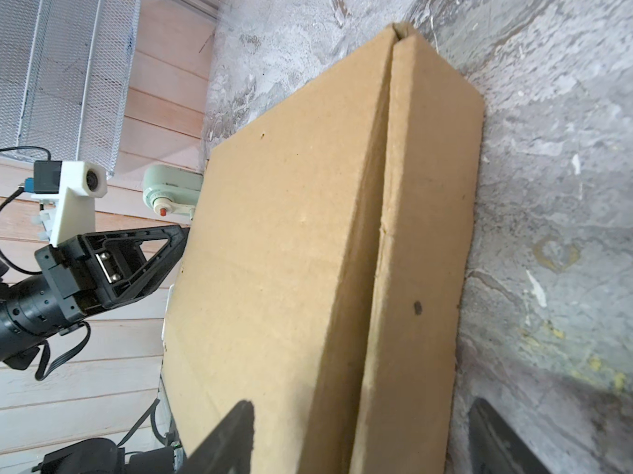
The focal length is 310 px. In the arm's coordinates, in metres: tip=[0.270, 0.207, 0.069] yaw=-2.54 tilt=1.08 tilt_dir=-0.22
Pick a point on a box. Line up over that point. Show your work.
Box: pixel (358, 158)
Going straight down, the gripper lands at: (384, 409)
Error right in the picture ≈ 0.001 m
Error up in the picture ≈ 0.078 m
Picture right, in the arm's axes = (cos(yaw), sin(yaw)) = (cos(-2.54), sin(-2.54)) = (-0.824, -0.566)
Picture up, in the arm's axes = (-sin(yaw), cos(yaw)) = (0.566, -0.824)
Move = error right · picture right + error up · picture up = 0.001 · (-0.824, -0.566) + 0.078 · (0.566, -0.824) = (0.043, -0.065) m
Target = tip + move = (0.270, 0.207) + (0.043, -0.065) = (0.313, 0.142) m
Distance to move = √(0.043² + (-0.065)²) = 0.078 m
Lined up before moving (within 0.02 m)? 0.078 ≥ 0.02, so no
